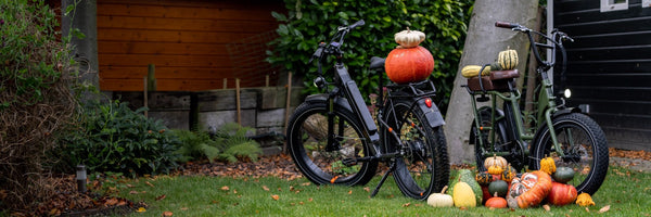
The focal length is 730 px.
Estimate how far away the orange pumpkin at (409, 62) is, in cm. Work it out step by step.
Edge pixels: (384, 64), (434, 64)
Real size: about 36.8 cm
Apparent size = 434 - 384 = 50 px
Depth = focal length * real size / apparent size = 730 * 36.8 / 50 = 537.3 cm
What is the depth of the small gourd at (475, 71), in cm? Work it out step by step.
Edge pixels: (460, 73), (491, 67)
Real size: about 24.7 cm
Apparent size = sqrt((491 - 460)^2 + (73 - 67)^2) = 32 px
Depth = focal length * real size / apparent size = 730 * 24.7 / 32 = 563.5 cm
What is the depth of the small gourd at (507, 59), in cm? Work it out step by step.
Edge pixels: (496, 60), (519, 60)
Real size: about 17.1 cm
Apparent size = 519 - 496 = 23 px
Depth = focal length * real size / apparent size = 730 * 17.1 / 23 = 542.7 cm
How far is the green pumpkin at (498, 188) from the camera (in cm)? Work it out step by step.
Edge pixels: (488, 188), (508, 188)
Real size: about 13.4 cm
Apparent size = 508 - 488 = 20 px
Depth = focal length * real size / apparent size = 730 * 13.4 / 20 = 489.1 cm
